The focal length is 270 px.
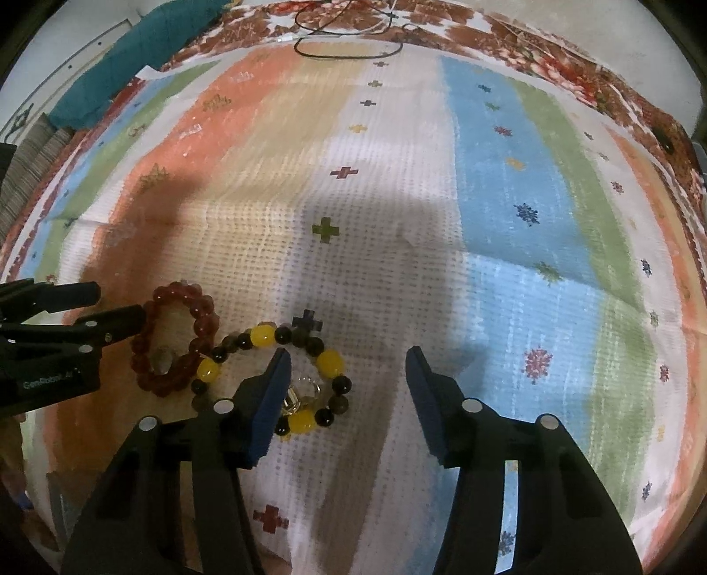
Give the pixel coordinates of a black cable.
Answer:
(346, 57)

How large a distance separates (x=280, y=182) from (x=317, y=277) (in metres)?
0.08

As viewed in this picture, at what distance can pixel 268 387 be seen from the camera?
8.6cm

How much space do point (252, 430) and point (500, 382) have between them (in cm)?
12.3

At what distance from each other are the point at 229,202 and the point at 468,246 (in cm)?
15.9

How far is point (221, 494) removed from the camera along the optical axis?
0.04 m

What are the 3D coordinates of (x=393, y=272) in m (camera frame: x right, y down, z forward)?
(0.022, -0.009, 0.144)

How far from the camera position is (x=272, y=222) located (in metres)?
0.16

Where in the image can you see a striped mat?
(26,163)

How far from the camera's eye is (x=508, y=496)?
0.10 m

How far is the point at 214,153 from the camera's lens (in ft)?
0.65

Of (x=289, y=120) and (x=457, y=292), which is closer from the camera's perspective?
(x=457, y=292)

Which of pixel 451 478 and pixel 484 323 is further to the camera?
pixel 484 323

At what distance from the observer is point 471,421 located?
0.216 ft

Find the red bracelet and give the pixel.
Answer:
(176, 340)

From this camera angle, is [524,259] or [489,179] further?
[489,179]

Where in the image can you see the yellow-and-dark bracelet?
(309,349)

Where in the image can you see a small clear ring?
(305,389)

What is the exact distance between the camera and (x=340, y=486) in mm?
108

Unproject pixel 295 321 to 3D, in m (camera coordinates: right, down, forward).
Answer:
(-0.030, 0.017, 0.142)

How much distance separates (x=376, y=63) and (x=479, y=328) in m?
0.35

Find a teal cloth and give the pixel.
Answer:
(132, 58)

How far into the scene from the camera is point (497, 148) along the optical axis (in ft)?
0.65
